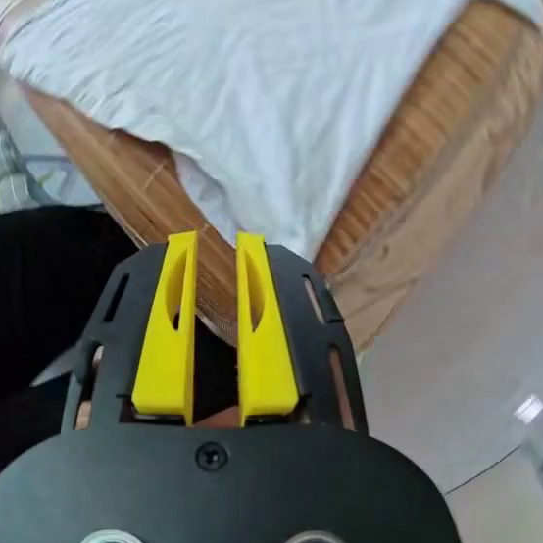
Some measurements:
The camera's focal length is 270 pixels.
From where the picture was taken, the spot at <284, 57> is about 23 cm away.
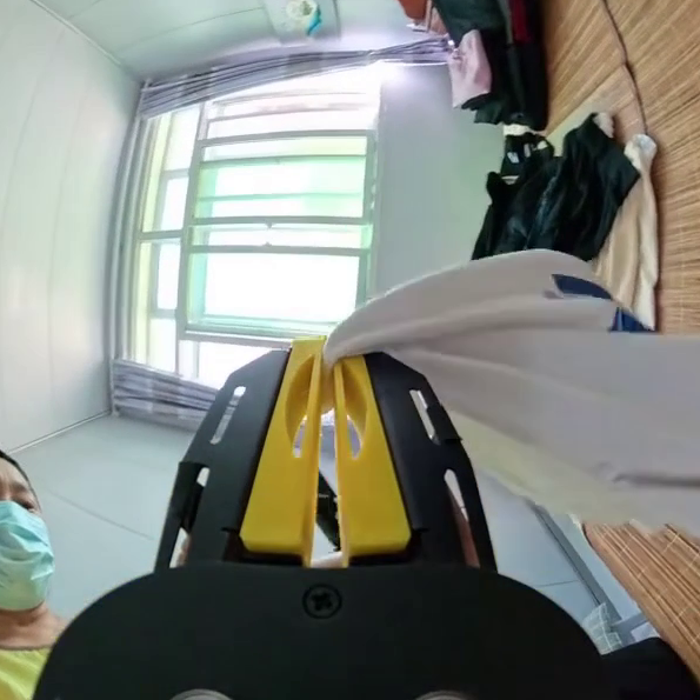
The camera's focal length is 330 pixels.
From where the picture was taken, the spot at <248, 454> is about 7 cm away.
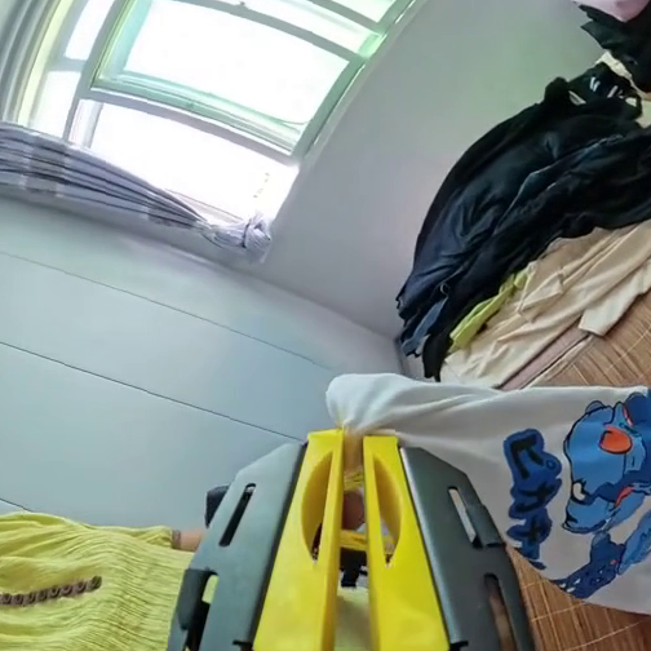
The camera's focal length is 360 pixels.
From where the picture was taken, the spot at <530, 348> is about 74 cm away.
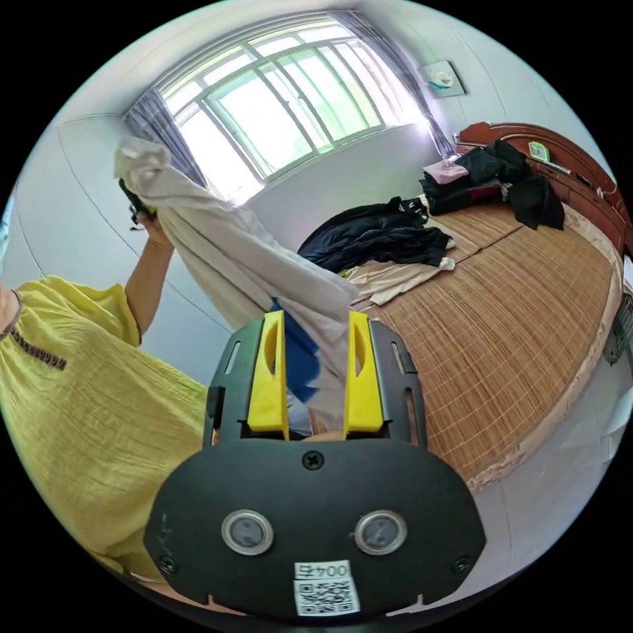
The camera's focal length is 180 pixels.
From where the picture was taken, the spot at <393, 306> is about 74 cm away.
